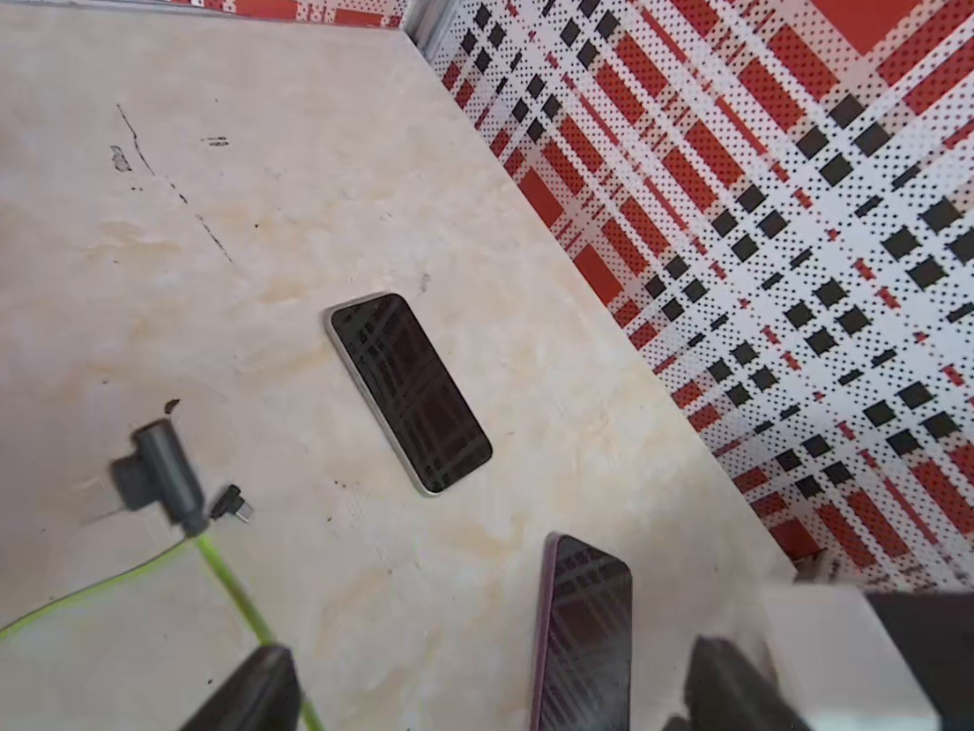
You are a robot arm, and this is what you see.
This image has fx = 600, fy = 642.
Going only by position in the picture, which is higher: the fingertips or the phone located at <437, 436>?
The phone located at <437, 436>.

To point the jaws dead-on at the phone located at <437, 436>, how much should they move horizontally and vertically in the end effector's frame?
3.8 centimetres to the left, 16.8 centimetres down.

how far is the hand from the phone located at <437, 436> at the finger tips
34.0 centimetres.

